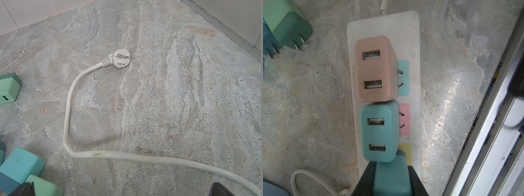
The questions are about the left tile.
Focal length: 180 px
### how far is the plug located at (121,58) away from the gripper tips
Roughly 0.237 m

